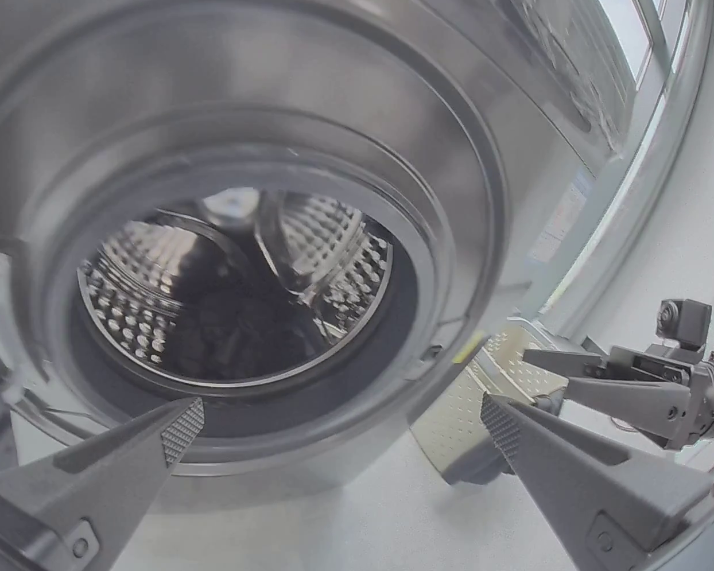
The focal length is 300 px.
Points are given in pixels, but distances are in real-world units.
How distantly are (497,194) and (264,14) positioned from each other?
191 millimetres

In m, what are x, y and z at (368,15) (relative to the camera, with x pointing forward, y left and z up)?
(0.098, -0.007, 0.116)

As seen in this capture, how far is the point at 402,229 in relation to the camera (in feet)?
0.630

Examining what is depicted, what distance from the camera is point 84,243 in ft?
0.371

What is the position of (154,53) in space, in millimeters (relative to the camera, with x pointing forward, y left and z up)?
(80, 80, 90)

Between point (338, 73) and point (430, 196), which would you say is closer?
point (338, 73)

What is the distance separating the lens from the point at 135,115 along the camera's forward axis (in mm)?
94

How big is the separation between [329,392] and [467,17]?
0.366 meters

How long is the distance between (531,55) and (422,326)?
236 millimetres

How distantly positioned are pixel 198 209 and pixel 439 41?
0.406 m

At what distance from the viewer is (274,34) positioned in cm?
9.5

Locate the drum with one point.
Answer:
[233, 292]

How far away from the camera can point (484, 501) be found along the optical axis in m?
0.693

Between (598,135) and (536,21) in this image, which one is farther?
(598,135)

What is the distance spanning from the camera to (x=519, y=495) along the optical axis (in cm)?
74.0

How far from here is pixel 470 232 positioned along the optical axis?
0.754ft

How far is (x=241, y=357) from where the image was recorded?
39.2 cm

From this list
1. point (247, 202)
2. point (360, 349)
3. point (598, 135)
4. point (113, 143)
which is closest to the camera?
point (113, 143)
